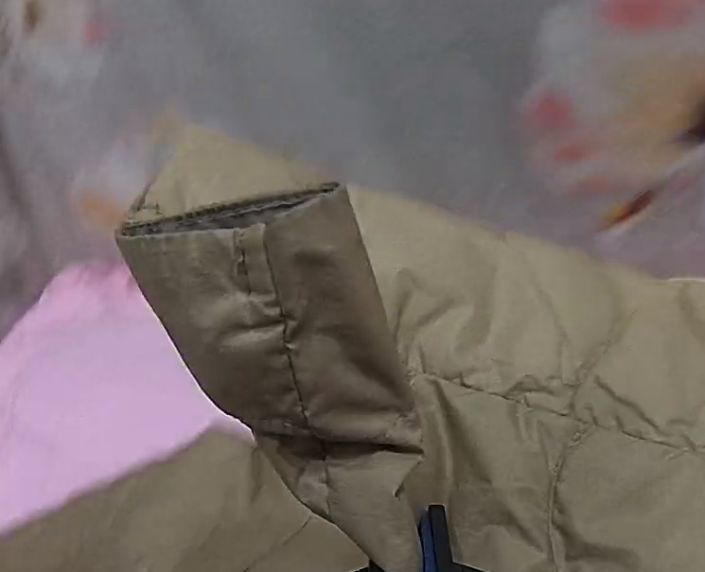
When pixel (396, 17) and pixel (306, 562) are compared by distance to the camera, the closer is pixel (306, 562).
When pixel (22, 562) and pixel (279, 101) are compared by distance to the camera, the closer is pixel (22, 562).
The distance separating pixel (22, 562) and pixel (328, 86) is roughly 45.2 cm.
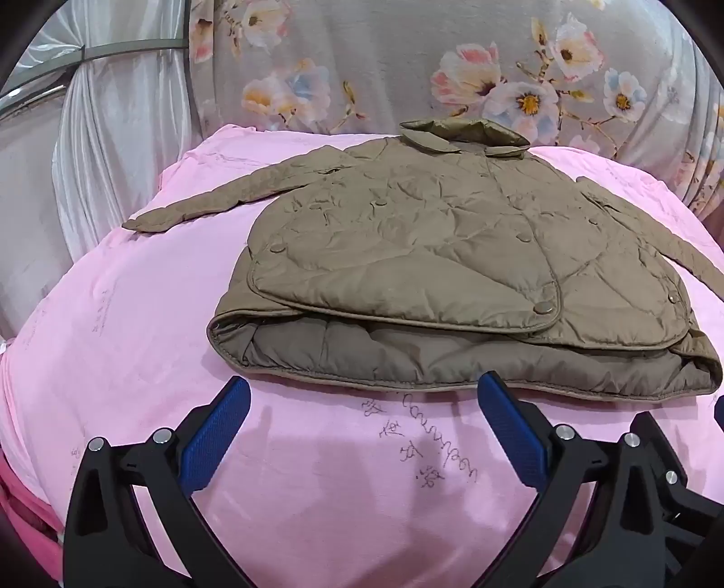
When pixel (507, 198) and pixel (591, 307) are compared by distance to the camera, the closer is pixel (591, 307).
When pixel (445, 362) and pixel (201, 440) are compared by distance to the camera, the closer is pixel (201, 440).
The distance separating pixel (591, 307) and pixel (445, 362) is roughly 11.4 cm.
